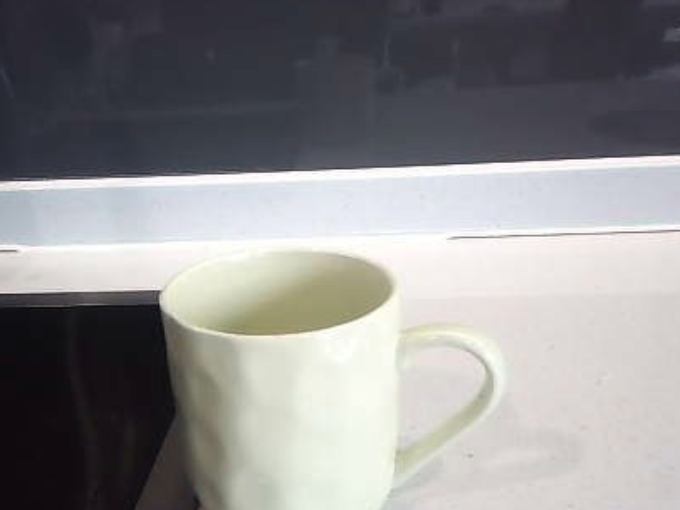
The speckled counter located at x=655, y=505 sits 0.300 m from the camera.
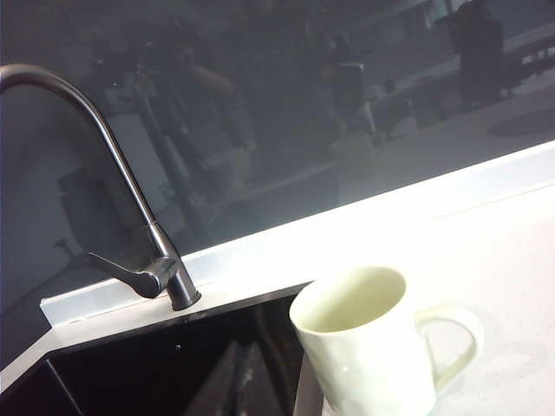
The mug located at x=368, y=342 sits 0.246 m from the camera.
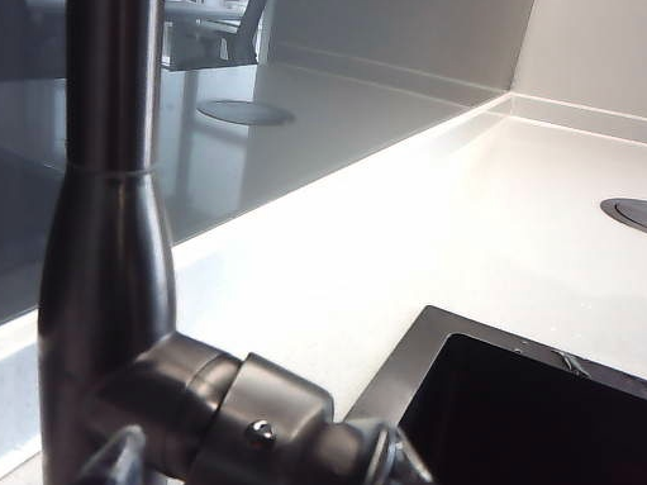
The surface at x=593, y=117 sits 1.152 m from the camera.
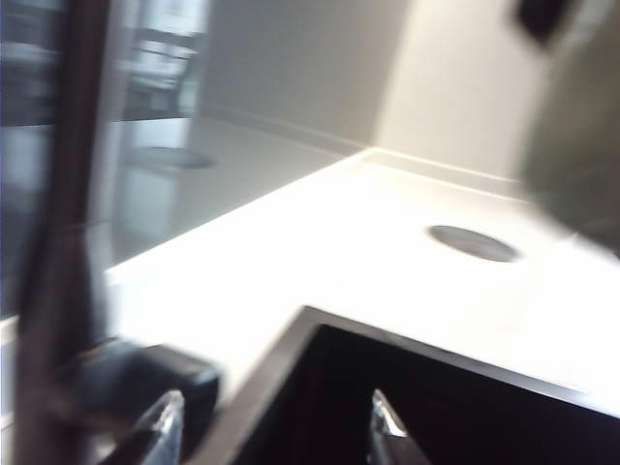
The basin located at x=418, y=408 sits 0.404 m from the camera.
